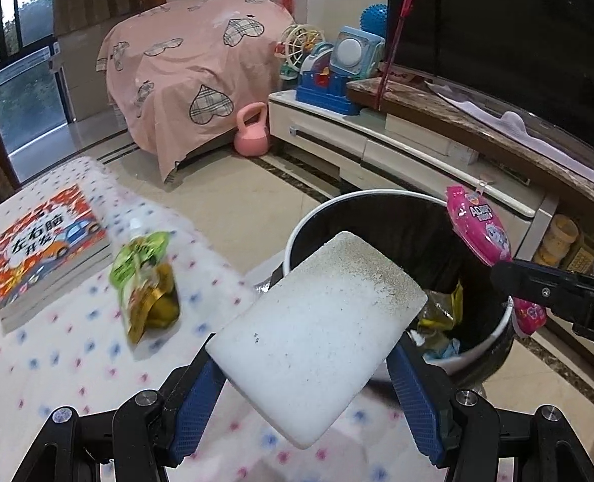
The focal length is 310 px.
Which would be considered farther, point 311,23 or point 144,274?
point 311,23

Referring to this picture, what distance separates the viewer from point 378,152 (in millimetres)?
961

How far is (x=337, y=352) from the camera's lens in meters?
0.09

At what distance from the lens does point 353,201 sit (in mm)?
314

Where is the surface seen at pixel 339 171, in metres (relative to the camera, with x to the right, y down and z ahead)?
(0.165, -0.274, 1.201)

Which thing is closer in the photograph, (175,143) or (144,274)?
(144,274)

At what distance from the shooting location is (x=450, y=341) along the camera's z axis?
0.27 m

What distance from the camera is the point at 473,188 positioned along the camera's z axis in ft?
2.45

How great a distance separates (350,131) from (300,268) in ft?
3.29

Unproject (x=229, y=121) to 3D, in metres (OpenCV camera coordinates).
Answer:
(-0.311, -0.552, 1.338)

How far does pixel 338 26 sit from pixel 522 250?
48.94 inches

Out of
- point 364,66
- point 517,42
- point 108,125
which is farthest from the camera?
point 108,125

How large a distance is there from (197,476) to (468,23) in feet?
3.85

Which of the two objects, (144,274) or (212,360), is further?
(144,274)

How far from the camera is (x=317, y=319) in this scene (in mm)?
101

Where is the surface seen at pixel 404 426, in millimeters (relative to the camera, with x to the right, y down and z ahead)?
(71, 122, 170)

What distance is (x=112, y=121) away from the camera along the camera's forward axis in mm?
2305

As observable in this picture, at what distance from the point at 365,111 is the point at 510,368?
3.164 ft

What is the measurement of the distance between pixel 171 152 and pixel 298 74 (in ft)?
2.15

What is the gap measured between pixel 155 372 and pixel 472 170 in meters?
0.89

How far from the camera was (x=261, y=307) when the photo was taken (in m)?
0.10

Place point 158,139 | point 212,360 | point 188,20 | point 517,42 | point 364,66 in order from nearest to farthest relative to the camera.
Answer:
point 212,360, point 517,42, point 364,66, point 158,139, point 188,20

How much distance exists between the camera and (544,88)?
1.947ft
